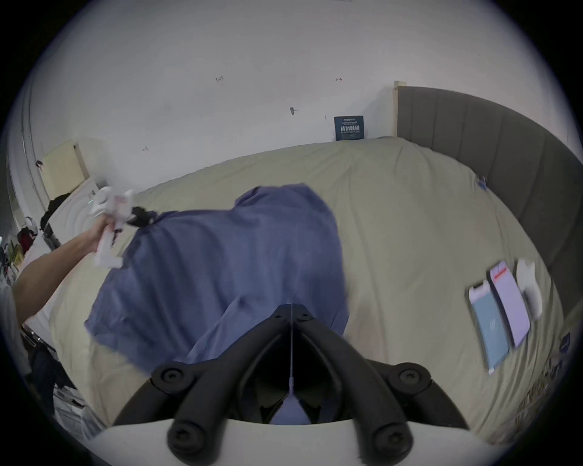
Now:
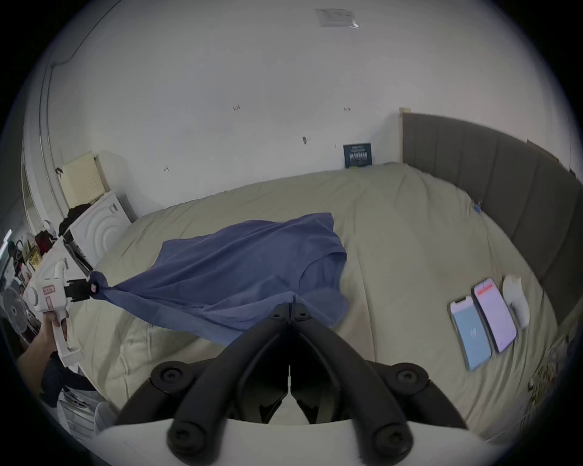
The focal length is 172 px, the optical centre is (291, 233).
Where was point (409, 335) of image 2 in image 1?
[426, 329]
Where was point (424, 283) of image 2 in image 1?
[438, 263]
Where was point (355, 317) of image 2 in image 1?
[358, 308]
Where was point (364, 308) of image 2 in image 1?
[369, 295]
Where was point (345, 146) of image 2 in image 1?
[336, 118]
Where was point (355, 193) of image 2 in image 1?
[348, 162]
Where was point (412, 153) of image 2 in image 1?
[408, 127]
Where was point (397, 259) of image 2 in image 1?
[403, 233]
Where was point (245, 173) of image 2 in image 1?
[227, 147]
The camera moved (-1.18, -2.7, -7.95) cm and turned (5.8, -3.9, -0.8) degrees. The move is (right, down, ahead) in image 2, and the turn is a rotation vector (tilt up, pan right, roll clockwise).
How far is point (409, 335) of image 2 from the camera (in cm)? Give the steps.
Same point in image 1: (426, 329)
Lens distortion: too large to triangulate
Depth by eye ≈ 21.1 cm
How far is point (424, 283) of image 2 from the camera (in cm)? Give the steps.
Same point in image 1: (438, 263)
Lens distortion: too large to triangulate
Depth by eye ≈ 27.2 cm
